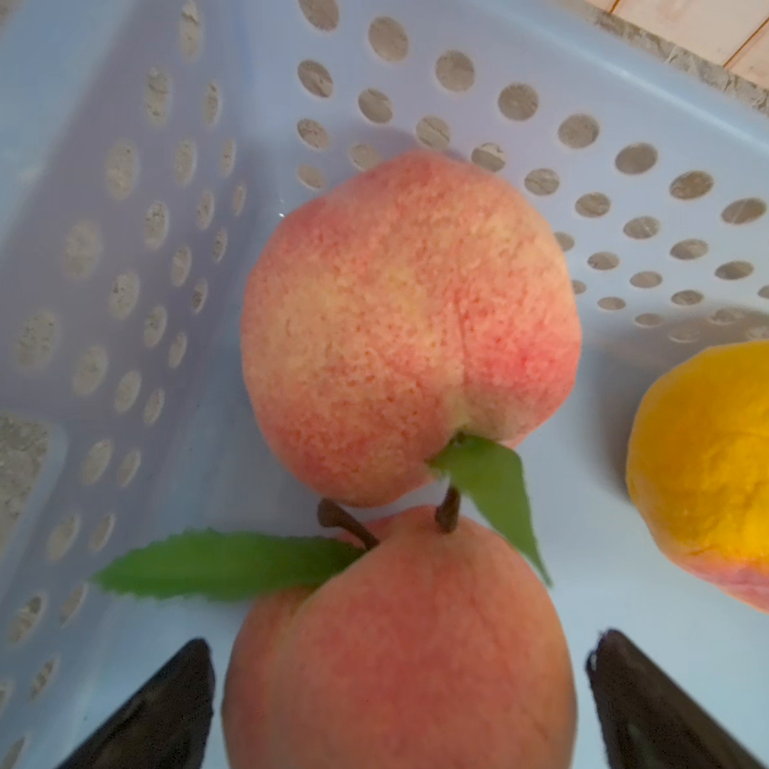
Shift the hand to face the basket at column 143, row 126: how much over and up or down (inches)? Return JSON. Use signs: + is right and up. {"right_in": -1.8, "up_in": 3.7}
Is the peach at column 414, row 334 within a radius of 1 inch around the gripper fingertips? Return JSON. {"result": false}
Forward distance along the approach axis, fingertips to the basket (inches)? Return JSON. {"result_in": 1.1}
